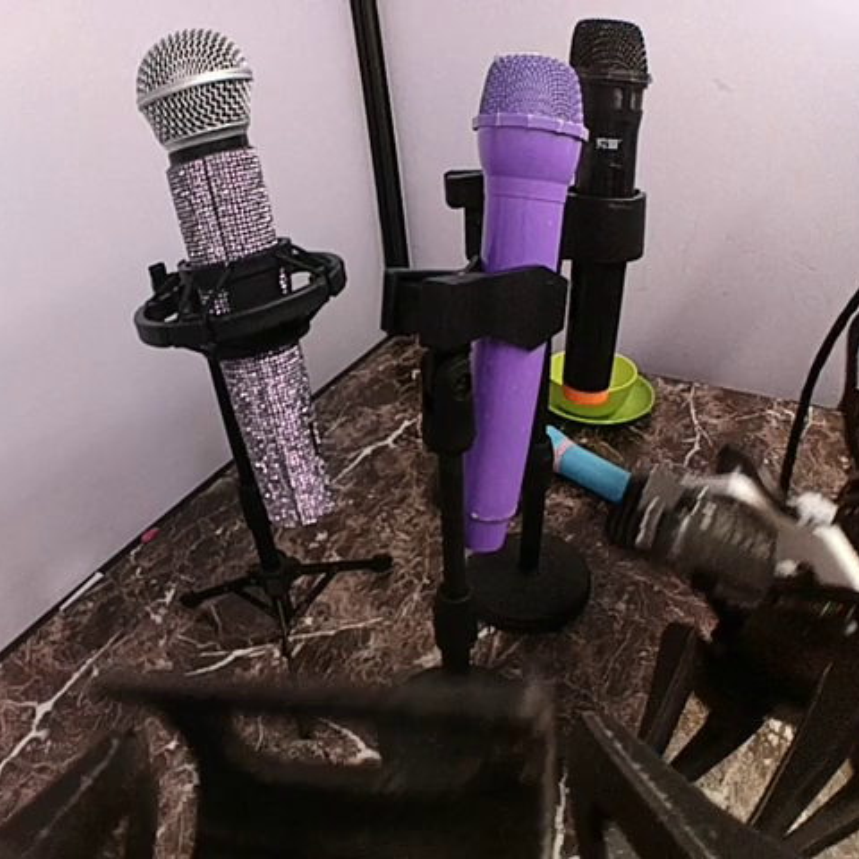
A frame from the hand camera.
1. pointing at the purple microphone: required horizontal and vertical move
[a] 67mm left, 111mm down
[b] 67mm right, 111mm up
[c] 67mm right, 111mm down
[d] 67mm left, 111mm up
[b]
2. How far ahead of the fingertips is the purple microphone, measured along the gripper's pointing direction?
[a] 788mm
[b] 183mm
[c] 1637mm
[d] 380mm
[b]
